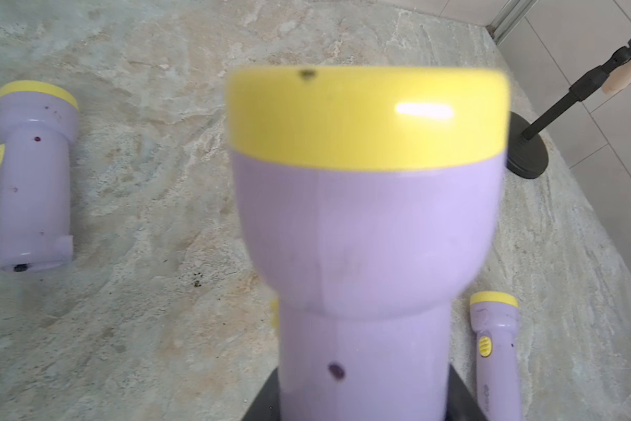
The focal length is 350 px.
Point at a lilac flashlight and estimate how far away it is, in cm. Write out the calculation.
Position in the image: (35, 107)
Endpoints: (36, 81), (36, 270)
Size in pixels = 270 - 81 = 189 px
True size: about 12.5 cm
Distance from the camera = focal length * true size / size in pixels = 350 * 12.5 / 189 = 23.1 cm
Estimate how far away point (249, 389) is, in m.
0.251
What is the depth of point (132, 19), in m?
0.359
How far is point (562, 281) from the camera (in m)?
0.447
